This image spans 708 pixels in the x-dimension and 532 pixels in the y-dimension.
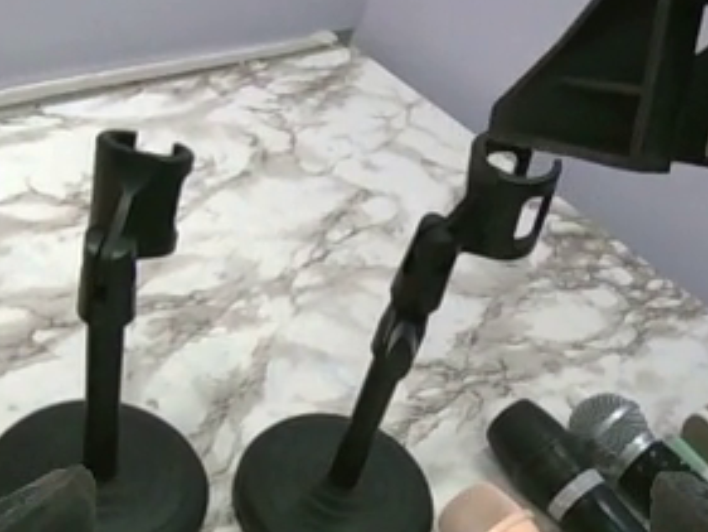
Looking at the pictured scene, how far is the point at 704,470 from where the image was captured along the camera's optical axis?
2.051ft

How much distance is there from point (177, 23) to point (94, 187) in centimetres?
48.6

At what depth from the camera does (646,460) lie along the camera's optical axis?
23.11 inches

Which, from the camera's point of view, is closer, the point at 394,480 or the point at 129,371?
the point at 394,480

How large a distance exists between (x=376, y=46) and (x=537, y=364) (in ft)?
1.51

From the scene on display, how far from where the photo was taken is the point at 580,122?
0.33 metres

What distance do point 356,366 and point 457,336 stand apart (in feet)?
0.29

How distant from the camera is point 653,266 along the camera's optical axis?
86.9 centimetres

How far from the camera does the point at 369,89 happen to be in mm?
944

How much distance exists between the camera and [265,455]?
539 millimetres

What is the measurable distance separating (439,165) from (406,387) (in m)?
0.29

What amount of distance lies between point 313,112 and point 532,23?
21.2 cm

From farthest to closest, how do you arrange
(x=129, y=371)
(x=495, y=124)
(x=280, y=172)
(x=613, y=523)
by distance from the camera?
(x=280, y=172), (x=129, y=371), (x=613, y=523), (x=495, y=124)

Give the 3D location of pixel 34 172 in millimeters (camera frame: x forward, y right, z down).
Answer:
(707, -220, -63)

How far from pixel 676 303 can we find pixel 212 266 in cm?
38.3

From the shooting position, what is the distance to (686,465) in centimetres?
59.0

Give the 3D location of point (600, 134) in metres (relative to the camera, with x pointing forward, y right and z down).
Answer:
(0.326, 0.081, -0.043)

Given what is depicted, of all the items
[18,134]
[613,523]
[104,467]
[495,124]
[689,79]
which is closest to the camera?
[689,79]

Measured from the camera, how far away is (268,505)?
1.679ft

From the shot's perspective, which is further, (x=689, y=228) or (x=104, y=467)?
(x=689, y=228)

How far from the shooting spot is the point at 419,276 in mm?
437

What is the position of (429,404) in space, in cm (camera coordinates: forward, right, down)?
(62.8, 4.9, 8.9)
